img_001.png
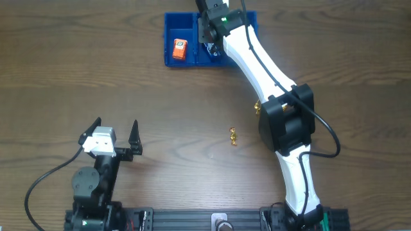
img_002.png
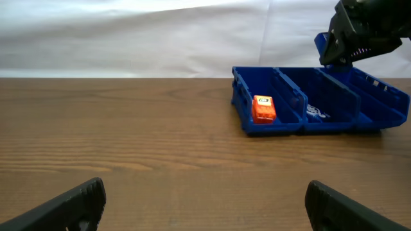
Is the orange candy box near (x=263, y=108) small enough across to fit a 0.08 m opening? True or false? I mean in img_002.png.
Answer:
true
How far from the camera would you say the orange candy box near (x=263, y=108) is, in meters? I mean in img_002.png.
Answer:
0.385 m
